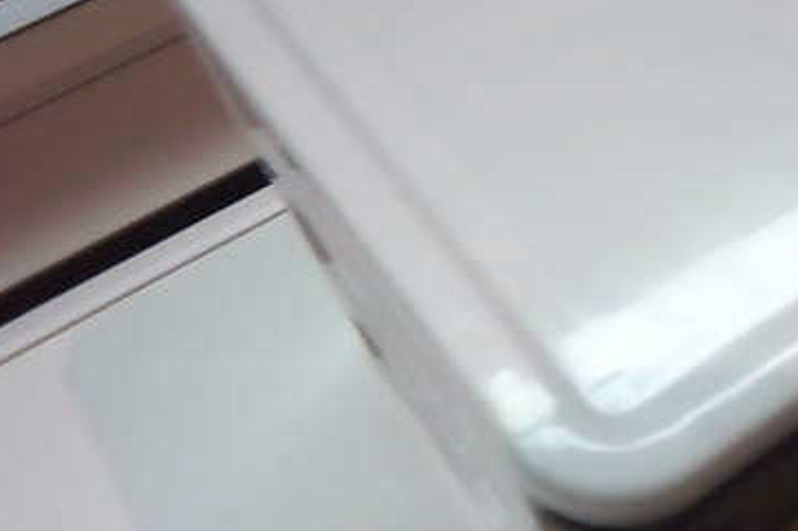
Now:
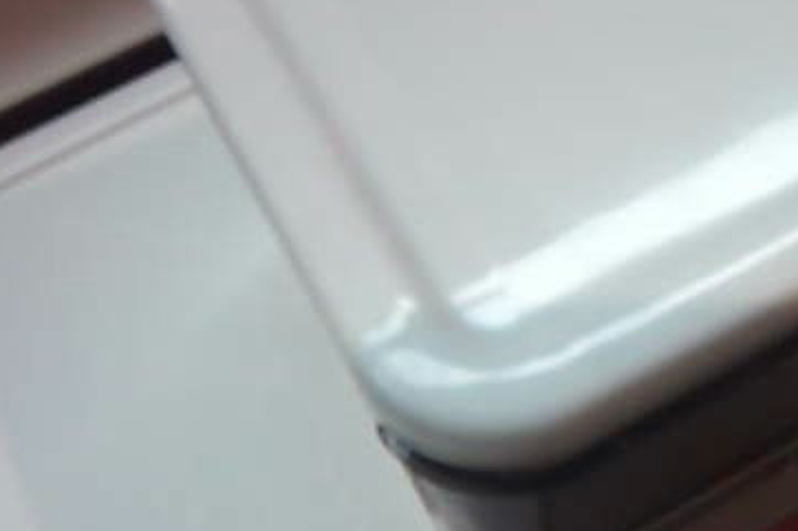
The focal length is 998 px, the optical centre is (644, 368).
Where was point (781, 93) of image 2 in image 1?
out of view
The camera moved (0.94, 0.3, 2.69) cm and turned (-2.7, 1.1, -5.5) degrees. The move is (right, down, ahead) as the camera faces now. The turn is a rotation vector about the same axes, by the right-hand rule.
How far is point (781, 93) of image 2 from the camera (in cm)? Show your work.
Match in image 1: out of view, so can't triangulate
Depth by eye ≈ 11.9 cm
